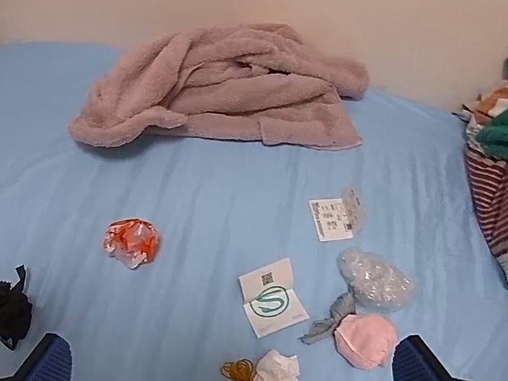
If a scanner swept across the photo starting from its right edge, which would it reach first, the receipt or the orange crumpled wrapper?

The receipt

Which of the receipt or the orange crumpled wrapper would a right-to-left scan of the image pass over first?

The receipt

